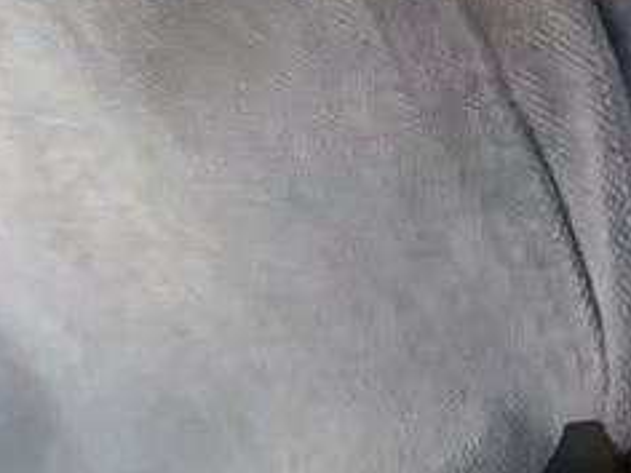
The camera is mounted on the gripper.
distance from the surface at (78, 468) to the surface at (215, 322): 5 centimetres.
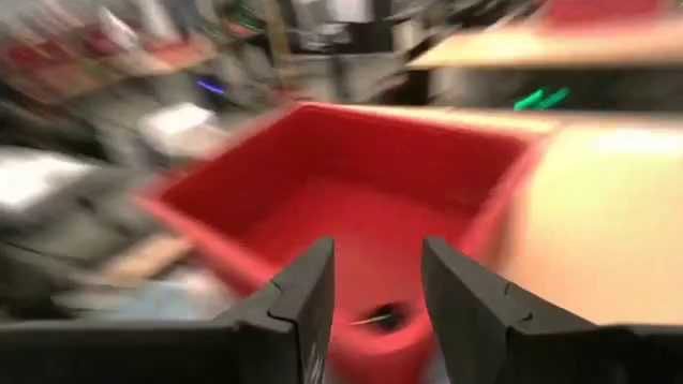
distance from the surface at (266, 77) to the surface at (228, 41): 40 centimetres.
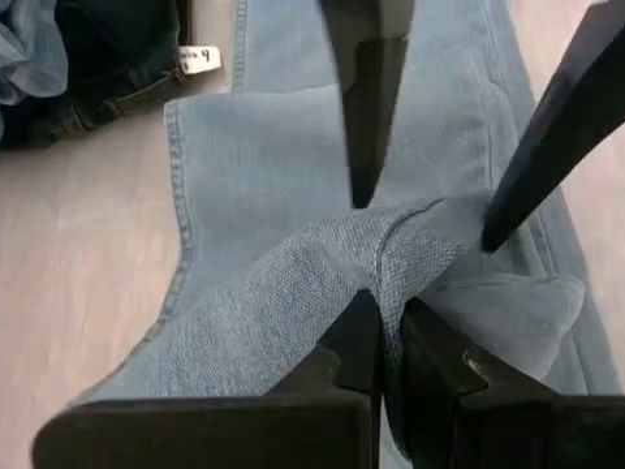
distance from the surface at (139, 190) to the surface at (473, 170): 24 centimetres.
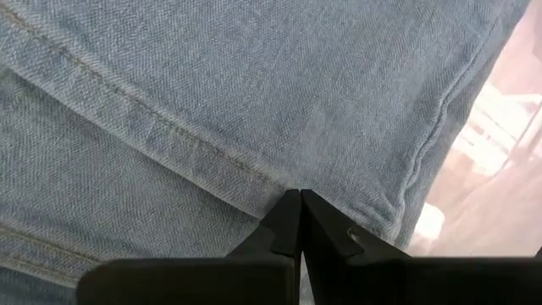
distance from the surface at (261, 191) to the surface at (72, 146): 6 centimetres.
